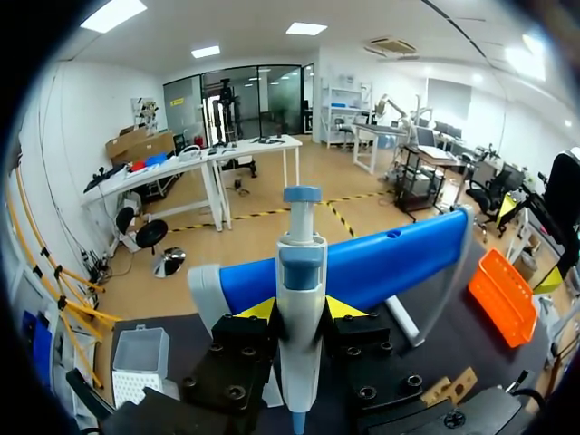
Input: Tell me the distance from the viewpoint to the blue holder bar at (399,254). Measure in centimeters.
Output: 14.2 centimeters
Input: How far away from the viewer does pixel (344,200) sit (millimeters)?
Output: 2216 millimeters
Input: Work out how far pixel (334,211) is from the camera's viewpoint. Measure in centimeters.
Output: 202.9 centimeters
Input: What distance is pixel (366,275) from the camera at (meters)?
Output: 0.139 meters
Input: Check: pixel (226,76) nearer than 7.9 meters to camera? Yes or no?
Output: Yes
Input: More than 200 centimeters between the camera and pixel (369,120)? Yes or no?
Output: Yes
